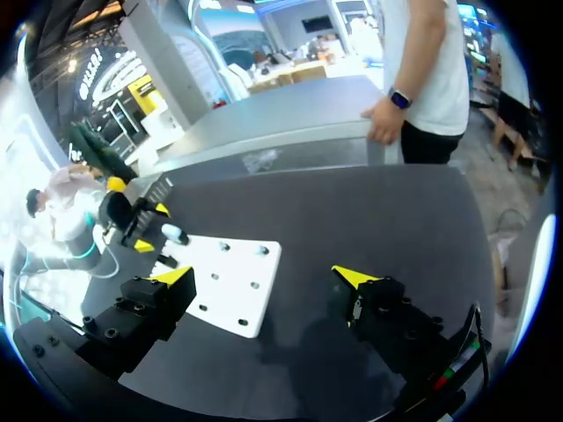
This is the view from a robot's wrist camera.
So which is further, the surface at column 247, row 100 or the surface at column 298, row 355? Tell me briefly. The surface at column 247, row 100 is more distant.
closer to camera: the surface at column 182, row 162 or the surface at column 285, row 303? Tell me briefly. That's the surface at column 285, row 303.
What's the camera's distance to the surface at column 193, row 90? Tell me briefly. Approximately 240.0 cm.
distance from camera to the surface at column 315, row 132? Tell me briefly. Approximately 52.1 cm.
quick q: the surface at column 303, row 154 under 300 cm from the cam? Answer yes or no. yes
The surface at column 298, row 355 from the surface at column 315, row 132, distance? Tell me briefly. Approximately 54.6 cm.
